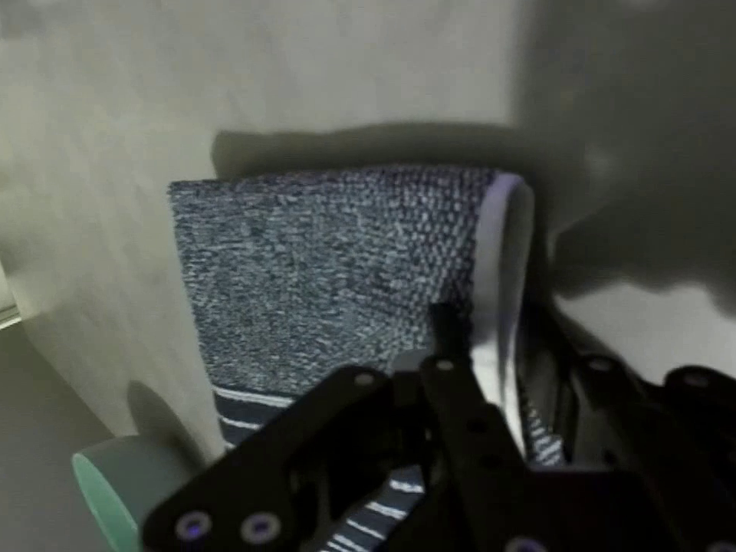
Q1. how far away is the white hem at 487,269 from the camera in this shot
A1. About 0.161m.

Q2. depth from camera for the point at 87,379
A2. Approximately 0.744m.

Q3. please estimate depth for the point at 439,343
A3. It's about 0.145m away.

